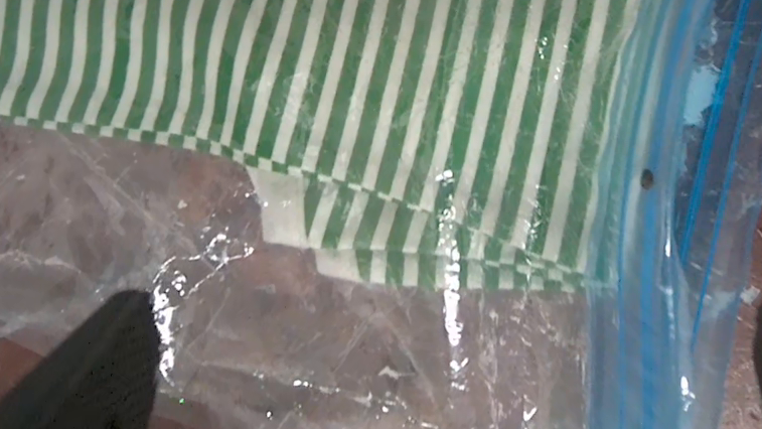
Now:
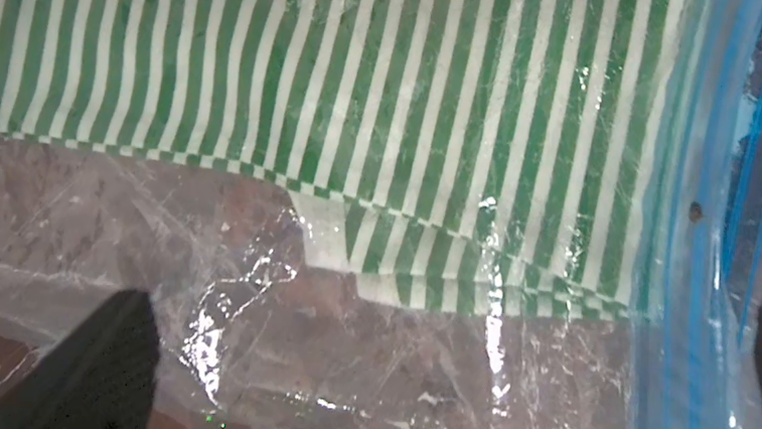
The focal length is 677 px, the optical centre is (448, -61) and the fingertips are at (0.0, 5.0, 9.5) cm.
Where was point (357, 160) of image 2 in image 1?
[316, 135]
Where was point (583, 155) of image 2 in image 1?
[545, 127]
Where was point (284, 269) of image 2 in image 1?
[241, 245]
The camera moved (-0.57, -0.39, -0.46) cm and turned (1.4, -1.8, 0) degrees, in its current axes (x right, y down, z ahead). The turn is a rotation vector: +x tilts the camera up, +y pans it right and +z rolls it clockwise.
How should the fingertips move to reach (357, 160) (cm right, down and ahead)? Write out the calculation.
Match in image 1: (316, 135)
Lens distortion: small
Corrected for the turn = (316, 135) rotated by (-1.4, 1.8, 0) degrees = (337, 152)
Disparity in x = 337 - 357 = -20 px
Pixels from centre = 337 - 448 = -111 px
Depth = (focal length * move right - pixels from centre * move ahead) / disparity = (677 * (-0.57) - (-111) * (-0.46)) / (-20) = (-385.89 - 51.06) / (-20) = -436.95 / (-20) = 21.8 cm
Right of the camera ~ -2.9 cm
Down from the camera ~ 6.7 cm
From the fingertips = (right, down, depth) - fingertips = (-2.9, 6.7, 21.8) - (0.0, 5.0, 9.5) = (-2.9, 1.7, 12.3) cm
Would closing now pinch that exact spot? no
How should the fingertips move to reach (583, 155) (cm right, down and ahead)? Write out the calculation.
Match in image 1: (545, 127)
Lens distortion: small, but non-square pixels can throw off triangulation
Depth by eye ~ 20.5 cm
Right of the camera ~ 4.1 cm
Down from the camera ~ 6.1 cm
From the fingertips = (right, down, depth) - fingertips = (4.1, 6.1, 20.5) - (0.0, 5.0, 9.5) = (4.1, 1.1, 11.0) cm
Would closing now pinch that exact spot? no
